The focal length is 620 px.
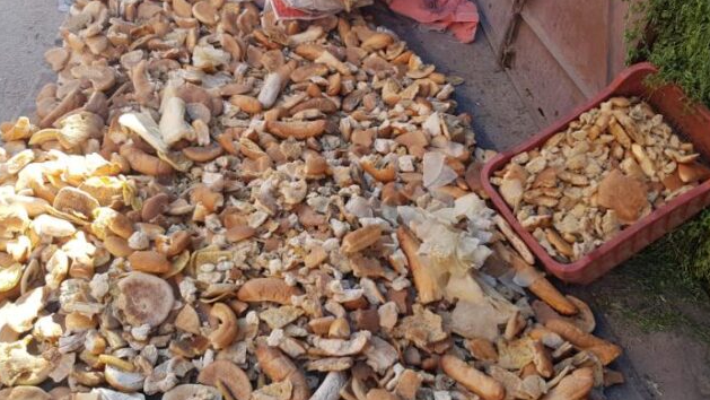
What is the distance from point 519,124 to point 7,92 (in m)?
2.60

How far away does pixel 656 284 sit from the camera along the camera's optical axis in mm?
2336

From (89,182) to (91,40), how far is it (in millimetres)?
1253

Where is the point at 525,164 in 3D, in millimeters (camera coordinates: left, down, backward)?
(-694, -145, -2531)

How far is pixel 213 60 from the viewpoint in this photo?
10.4 feet

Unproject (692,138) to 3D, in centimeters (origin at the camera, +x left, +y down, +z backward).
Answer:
(-125, -23, -230)

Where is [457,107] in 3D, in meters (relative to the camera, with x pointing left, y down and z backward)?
(-0.53, -0.48, -3.23)

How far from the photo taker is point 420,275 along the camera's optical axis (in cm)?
217

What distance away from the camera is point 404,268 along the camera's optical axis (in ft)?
7.20

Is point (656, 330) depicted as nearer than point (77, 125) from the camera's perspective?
Yes

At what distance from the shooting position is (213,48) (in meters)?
3.34

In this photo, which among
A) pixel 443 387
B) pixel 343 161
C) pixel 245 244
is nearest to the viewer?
pixel 443 387

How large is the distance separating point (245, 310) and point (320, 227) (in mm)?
410

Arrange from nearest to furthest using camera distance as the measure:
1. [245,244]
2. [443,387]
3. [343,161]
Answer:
1. [443,387]
2. [245,244]
3. [343,161]

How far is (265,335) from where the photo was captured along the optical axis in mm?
2059

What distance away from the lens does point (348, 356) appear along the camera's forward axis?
76.7 inches

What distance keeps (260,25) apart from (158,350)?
215 cm

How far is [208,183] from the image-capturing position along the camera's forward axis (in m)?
2.52

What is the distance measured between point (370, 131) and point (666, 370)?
4.92ft

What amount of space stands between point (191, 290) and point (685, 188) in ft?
5.78

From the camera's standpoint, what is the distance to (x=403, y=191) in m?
2.54

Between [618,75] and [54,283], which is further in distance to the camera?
[618,75]

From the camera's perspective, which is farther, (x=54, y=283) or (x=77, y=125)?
(x=77, y=125)
